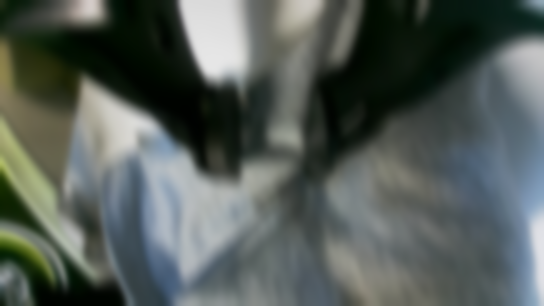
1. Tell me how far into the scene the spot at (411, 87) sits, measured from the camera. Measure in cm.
6.0 cm
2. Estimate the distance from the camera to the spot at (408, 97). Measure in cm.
6.4 cm
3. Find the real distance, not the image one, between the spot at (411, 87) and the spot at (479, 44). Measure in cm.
1.5 cm
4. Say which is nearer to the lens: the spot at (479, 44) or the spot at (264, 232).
the spot at (479, 44)
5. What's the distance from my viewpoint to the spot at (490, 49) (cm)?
4.9 cm
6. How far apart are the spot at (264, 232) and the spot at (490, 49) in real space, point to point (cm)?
10.5 cm
